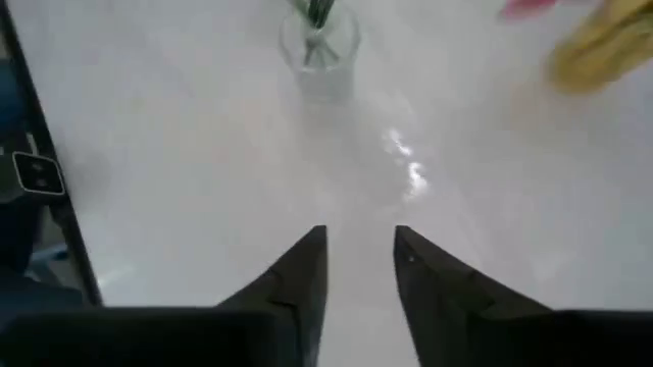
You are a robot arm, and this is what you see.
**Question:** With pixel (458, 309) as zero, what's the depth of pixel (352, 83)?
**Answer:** 0.291 meters

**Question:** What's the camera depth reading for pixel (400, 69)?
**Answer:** 0.356 meters

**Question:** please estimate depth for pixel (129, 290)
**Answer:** 0.332 meters

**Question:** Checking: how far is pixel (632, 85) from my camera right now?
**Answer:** 0.341 meters

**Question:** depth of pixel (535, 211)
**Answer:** 0.326 meters

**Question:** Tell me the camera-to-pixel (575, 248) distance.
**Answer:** 0.318 meters

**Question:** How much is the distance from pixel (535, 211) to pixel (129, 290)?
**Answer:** 0.417 meters

